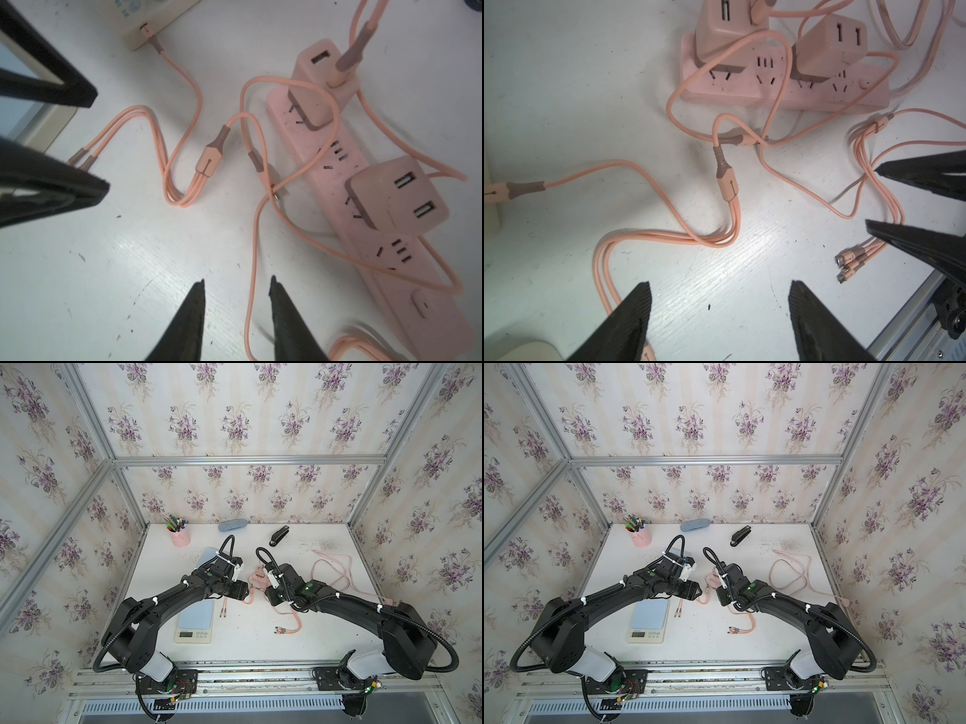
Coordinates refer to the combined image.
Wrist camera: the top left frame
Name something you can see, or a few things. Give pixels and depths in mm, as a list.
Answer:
- power strip (331, 187): 166 mm

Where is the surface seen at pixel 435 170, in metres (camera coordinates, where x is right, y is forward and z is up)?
(0.180, 0.192, 0.009)

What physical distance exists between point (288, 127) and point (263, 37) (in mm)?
109

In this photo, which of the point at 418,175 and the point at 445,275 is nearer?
the point at 418,175

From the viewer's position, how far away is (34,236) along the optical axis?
19.8cm

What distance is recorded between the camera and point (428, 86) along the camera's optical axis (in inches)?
7.95

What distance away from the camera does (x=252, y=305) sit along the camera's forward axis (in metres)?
0.184

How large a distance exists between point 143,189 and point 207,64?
0.138 m

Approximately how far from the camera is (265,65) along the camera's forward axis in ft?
0.690

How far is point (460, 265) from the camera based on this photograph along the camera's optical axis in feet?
0.596

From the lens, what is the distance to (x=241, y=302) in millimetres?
184

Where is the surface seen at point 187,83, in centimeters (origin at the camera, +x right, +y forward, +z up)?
(-5.6, 21.1, 9.5)

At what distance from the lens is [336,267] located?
0.185 meters

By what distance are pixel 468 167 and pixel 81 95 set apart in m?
0.317

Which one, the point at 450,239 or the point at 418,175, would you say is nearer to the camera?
the point at 418,175

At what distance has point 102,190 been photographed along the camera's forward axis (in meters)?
0.091

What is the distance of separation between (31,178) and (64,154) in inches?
7.28
